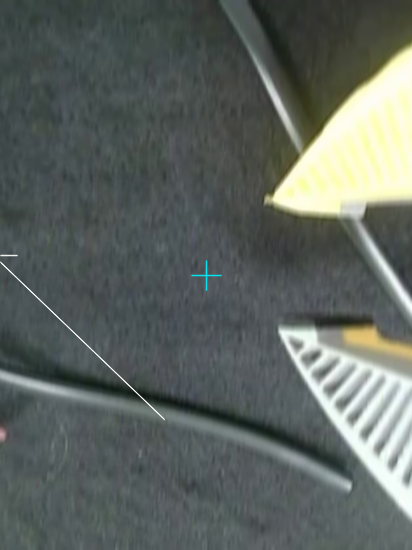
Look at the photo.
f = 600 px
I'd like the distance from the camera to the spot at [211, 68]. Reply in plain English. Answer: From the viewpoint of this photo, the spot at [211, 68] is 12.5cm away.
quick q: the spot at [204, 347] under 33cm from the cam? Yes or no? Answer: Yes
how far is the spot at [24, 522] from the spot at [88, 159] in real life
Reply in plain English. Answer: From the spot at [88, 159] to the spot at [24, 522] it is 9.7cm.
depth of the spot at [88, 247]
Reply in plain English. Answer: The z-distance from the camera to the spot at [88, 247] is 13.6cm.
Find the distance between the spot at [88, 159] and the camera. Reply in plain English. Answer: The spot at [88, 159] lies at roughly 13.0cm from the camera.
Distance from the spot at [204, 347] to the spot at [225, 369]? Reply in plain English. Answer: The estimated distance from the spot at [204, 347] to the spot at [225, 369] is 0.8cm.
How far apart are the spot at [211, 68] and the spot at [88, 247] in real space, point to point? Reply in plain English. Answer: The direct distance between the spot at [211, 68] and the spot at [88, 247] works out to 4.7cm.
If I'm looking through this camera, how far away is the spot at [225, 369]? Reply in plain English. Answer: The distance between the lens and the spot at [225, 369] is 14.4cm.
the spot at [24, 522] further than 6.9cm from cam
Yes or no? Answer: Yes
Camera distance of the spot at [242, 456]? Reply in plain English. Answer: In camera coordinates, the spot at [242, 456] has a depth of 15.0cm.
